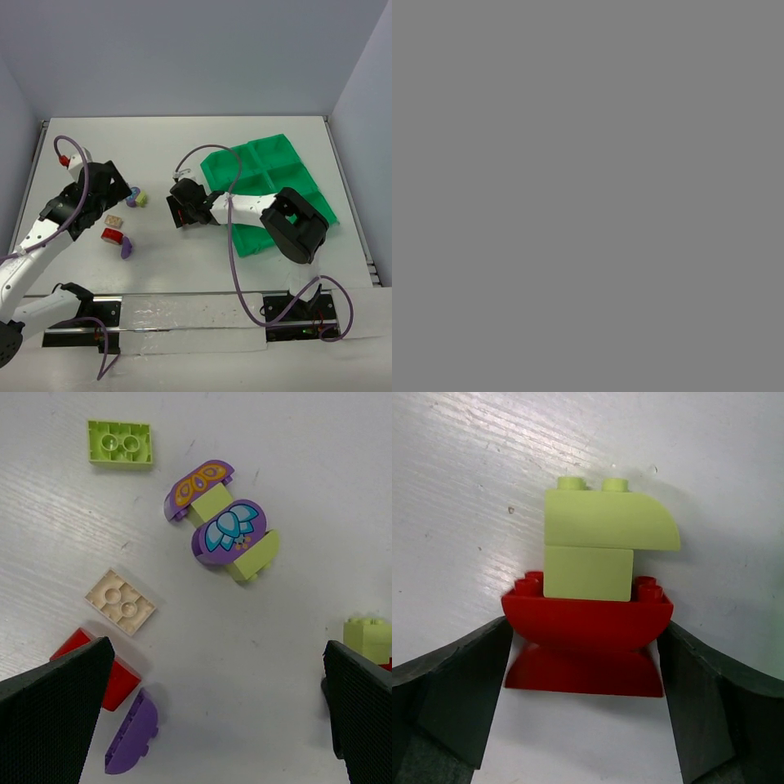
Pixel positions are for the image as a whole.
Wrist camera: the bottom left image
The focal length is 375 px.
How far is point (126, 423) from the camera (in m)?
0.28
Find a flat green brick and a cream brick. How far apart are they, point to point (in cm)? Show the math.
Flat green brick: at (121, 443), depth ≈ 28.4 cm
Cream brick: at (121, 602), depth ≈ 29.1 cm
Difference in the image plane ≈ 12.2 cm
Depth difference = 29.1 - 28.4 = 0.7 cm
Total distance = √(difference in the image plane² + depth difference²) = √(12.2² + 0.7²) = 12.2 cm
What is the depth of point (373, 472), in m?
0.38
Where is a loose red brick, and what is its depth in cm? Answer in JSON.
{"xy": [118, 675], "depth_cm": 27.3}
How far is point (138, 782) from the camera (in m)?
0.32
